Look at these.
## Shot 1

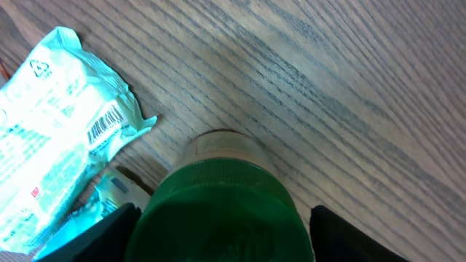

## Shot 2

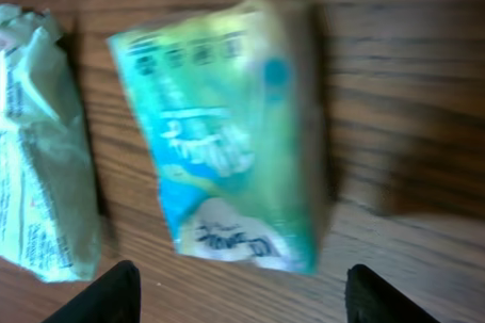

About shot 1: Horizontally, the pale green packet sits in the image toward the left.
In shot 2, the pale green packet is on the left.
